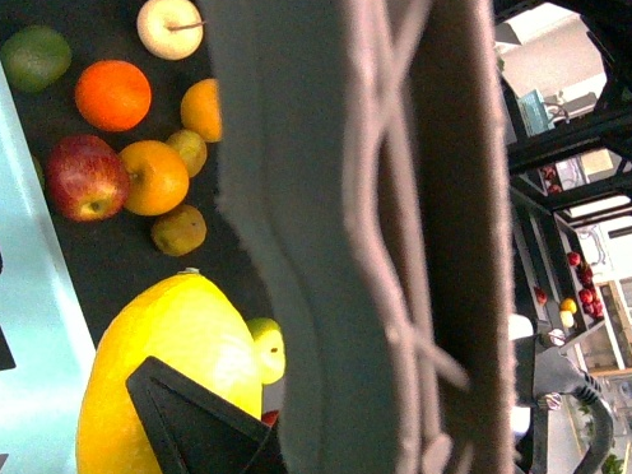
### Given the lemon at (187, 334) and the red apple at (87, 175), return the one farther from the camera. Answer in a sentence.
When the lemon at (187, 334) and the red apple at (87, 175) are compared by camera distance, the farther is the red apple.

### Need depth of point (38, 245) from the camera. (Unit: m) A rough figure will do. Answer in a sentence.
Seen from the camera, point (38, 245) lies at a depth of 0.21m.

### What's the depth to point (184, 74)? (Unit: m) A rough figure will do. Tell me briefly.
The distance between the lens and point (184, 74) is 0.69m.

### Of point (134, 46) and point (36, 254), which sits deeper in the scene? Tell me briefly.
For point (134, 46) versus point (36, 254), the deeper object is point (134, 46).

### Give me the depth of point (208, 305). (Unit: m) A rough figure will do. Answer in a sentence.
From where the picture was taken, point (208, 305) is about 0.15m away.

